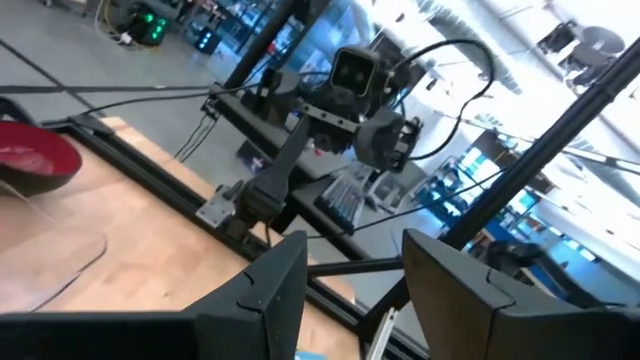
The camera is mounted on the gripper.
Operator: What's the depth of pixel (203, 284) in this frame? [cm]
Robot: From the viewpoint of this photo, pixel (203, 284) is 53.7 cm away.
Operator: What is the depth value of pixel (18, 45)? [cm]
Robot: From the viewpoint of this photo, pixel (18, 45) is 226.9 cm away.
Operator: Measure the straight-line distance from pixel (110, 250) to pixel (2, 211). [cm]
Robot: As the crow flies, pixel (110, 250) to pixel (2, 211) is 13.0 cm.
